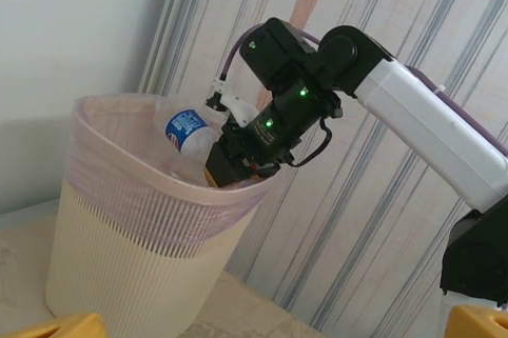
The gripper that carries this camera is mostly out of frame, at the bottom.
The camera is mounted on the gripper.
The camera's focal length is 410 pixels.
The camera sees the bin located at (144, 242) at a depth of 0.47 meters.
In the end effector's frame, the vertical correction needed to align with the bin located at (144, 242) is 0.21 meters down.
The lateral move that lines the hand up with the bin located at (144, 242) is 0.15 meters left.
